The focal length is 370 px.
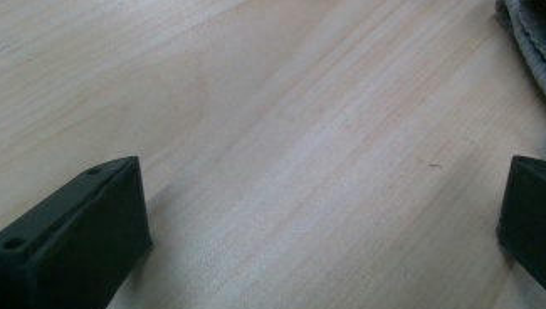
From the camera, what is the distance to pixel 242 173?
107mm

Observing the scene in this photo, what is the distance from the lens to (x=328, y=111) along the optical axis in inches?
4.56

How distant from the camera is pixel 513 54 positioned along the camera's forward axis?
0.124 metres

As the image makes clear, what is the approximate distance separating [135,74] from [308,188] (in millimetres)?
70

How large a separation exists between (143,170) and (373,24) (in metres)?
0.094

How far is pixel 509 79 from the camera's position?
0.119m

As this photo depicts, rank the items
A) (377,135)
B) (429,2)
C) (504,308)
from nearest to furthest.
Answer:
(504,308), (377,135), (429,2)

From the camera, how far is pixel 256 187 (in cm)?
10.6

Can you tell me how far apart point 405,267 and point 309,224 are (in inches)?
1.08

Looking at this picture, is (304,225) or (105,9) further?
(105,9)

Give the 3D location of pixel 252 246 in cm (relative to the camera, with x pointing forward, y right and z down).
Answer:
(9.9, -0.5, 2.4)

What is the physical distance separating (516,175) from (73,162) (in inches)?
4.61

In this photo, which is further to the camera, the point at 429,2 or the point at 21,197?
the point at 429,2

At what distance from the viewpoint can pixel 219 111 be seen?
116 millimetres

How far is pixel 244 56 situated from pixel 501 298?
0.104 m

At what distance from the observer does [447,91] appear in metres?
0.118

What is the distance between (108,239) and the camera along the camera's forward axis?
0.236 feet

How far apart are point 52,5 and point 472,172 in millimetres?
157

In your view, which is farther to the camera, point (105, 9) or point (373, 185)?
point (105, 9)

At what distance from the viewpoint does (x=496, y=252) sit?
0.313 feet

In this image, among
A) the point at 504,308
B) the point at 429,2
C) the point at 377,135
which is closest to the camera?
the point at 504,308

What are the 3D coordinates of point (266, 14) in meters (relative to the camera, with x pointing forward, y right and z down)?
(0.134, -0.002, -0.052)

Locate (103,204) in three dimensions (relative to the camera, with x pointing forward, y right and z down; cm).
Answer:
(7.0, -3.2, 0.9)
